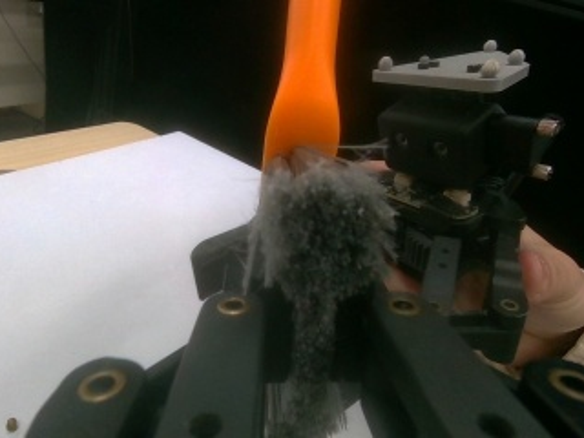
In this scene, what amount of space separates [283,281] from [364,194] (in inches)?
0.89

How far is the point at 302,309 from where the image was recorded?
0.077 meters

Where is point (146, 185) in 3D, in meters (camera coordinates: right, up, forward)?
(-0.159, 0.037, 0.420)

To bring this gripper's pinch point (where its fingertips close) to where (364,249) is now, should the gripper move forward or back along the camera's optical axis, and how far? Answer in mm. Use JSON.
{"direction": "back", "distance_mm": 37}

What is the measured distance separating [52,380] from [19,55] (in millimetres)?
1500

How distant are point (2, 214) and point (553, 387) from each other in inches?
14.71

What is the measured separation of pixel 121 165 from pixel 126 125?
0.598ft

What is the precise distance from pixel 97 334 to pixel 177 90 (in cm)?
106.9

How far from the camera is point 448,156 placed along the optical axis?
154mm

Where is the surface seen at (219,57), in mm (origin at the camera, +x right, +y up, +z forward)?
(-194, 432, 1044)

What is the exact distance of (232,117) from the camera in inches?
41.67

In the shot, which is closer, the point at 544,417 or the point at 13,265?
the point at 544,417

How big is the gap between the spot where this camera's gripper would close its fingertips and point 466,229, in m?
0.079

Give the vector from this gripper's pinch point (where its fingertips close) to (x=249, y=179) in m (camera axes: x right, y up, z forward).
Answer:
(-0.056, 0.058, 0.398)

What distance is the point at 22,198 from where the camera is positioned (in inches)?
13.15

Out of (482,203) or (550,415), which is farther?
(482,203)

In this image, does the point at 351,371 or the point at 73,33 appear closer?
the point at 351,371

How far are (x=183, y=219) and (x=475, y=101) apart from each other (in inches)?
11.70

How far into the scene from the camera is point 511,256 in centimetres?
14.9

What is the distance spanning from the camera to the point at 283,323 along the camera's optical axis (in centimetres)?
8.0

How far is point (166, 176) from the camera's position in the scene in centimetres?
45.2

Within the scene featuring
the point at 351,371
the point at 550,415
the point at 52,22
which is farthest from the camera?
the point at 52,22

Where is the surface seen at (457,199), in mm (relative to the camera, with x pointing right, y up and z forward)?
(65, 8, 164)

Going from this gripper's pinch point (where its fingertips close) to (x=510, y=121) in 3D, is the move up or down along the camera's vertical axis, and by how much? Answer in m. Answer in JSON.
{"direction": "up", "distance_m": 0.042}

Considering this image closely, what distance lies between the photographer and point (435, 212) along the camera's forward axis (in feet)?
0.529

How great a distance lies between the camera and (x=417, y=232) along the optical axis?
169mm

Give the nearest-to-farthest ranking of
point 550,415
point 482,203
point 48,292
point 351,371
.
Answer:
1. point 550,415
2. point 351,371
3. point 482,203
4. point 48,292
